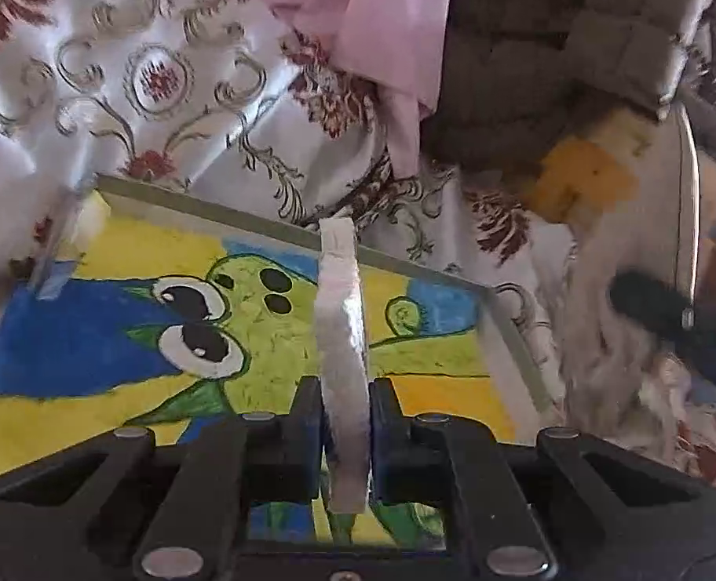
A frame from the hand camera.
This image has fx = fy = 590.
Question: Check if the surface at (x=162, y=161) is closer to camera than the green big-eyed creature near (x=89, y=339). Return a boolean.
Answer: False

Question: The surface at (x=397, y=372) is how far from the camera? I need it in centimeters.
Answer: Roughly 41.0 centimeters.

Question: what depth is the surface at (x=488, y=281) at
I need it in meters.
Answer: Roughly 0.524 meters.

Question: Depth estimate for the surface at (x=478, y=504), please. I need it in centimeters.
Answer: Roughly 7.4 centimeters.

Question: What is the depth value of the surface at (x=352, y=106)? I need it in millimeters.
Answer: Roughly 583 millimeters.

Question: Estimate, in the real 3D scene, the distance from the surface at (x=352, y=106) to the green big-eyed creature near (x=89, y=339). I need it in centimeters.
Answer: Roughly 38.0 centimeters.

